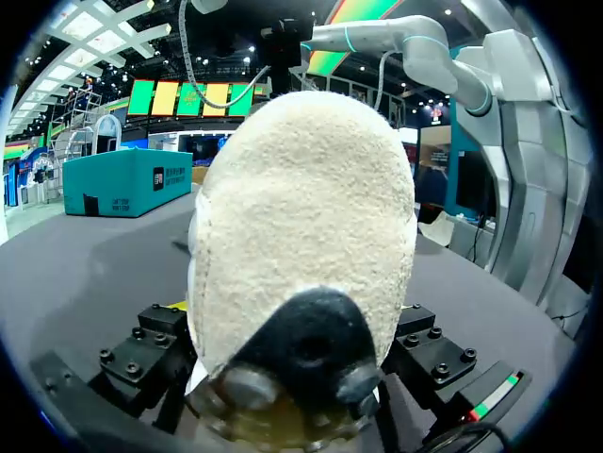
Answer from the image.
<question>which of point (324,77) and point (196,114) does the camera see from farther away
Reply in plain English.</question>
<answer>Between point (324,77) and point (196,114), the object deeper in the scene is point (196,114).</answer>
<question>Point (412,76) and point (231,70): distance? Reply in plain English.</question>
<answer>A straight line from point (412,76) to point (231,70) would be 5.22 m long.</answer>
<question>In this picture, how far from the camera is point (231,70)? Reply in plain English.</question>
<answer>From the lens, point (231,70) is about 3.67 m away.</answer>
